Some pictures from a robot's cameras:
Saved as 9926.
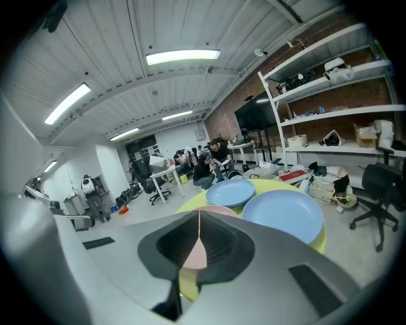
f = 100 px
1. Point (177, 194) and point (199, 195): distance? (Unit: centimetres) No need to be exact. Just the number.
211
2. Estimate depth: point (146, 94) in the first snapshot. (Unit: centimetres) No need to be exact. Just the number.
205
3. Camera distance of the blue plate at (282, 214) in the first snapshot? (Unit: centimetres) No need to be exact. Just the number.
24
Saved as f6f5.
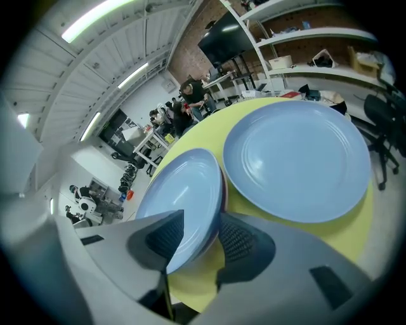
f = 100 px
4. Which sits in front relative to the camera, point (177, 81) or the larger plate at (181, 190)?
larger plate at (181, 190)
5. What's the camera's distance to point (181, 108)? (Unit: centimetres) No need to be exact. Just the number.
155
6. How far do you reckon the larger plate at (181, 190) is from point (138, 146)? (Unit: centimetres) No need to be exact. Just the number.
201
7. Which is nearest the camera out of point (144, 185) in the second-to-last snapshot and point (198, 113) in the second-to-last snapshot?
point (144, 185) in the second-to-last snapshot
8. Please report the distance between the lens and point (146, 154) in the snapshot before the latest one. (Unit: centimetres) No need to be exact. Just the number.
454
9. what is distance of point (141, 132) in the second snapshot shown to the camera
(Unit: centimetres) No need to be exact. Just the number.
169
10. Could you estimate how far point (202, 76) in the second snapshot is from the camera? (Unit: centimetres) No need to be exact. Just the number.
257
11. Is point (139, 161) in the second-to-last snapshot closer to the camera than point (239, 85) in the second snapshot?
no
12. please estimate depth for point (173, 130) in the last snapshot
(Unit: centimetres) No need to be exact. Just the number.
344
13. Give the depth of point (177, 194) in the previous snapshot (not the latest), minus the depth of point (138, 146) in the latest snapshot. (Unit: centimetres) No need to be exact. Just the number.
77
